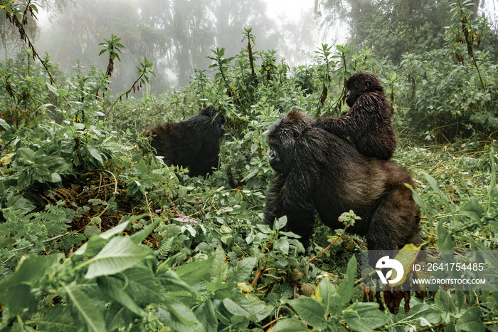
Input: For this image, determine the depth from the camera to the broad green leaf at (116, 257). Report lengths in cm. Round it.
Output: 57 centimetres, roughly.
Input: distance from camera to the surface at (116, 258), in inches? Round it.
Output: The camera is 22 inches from the surface at (116, 258).
